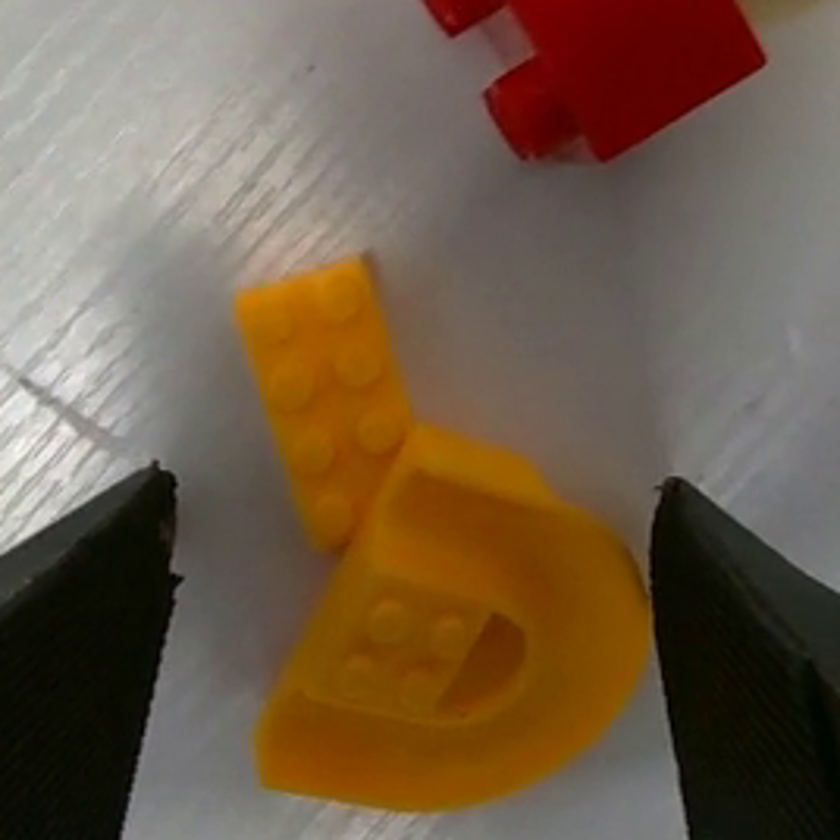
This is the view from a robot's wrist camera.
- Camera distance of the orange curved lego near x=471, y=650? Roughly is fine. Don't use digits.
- Fifteen centimetres.
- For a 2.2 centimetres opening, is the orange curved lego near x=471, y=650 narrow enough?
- No.
